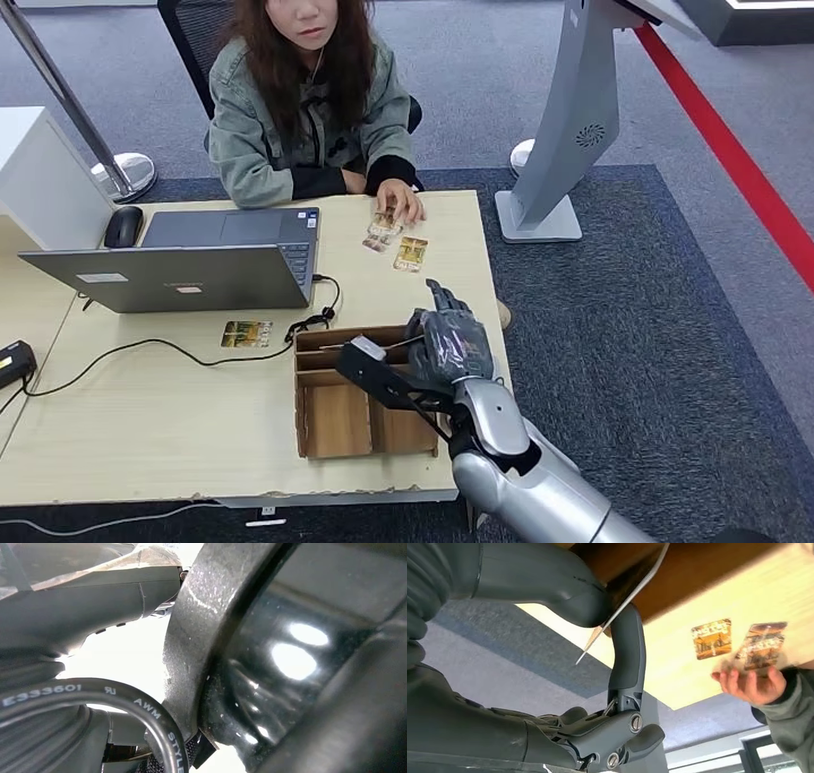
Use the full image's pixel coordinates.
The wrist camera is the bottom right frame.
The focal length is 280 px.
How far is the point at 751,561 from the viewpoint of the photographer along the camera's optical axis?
13.6cm

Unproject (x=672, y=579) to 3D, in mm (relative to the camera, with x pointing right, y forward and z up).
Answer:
(35, 158, 44)

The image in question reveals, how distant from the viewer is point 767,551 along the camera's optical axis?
13.2 cm

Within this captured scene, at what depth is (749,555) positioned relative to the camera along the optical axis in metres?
0.136

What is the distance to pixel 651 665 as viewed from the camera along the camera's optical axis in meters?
0.496

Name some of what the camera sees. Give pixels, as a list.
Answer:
- thin white key card (635, 582)

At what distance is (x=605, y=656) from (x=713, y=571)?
0.327 m

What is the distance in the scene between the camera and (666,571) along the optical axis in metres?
0.163

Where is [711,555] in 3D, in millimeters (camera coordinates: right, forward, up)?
(55, 149, 55)

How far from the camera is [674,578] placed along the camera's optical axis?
6.23 inches

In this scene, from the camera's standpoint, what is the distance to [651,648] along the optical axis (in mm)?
453

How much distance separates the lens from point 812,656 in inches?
19.86
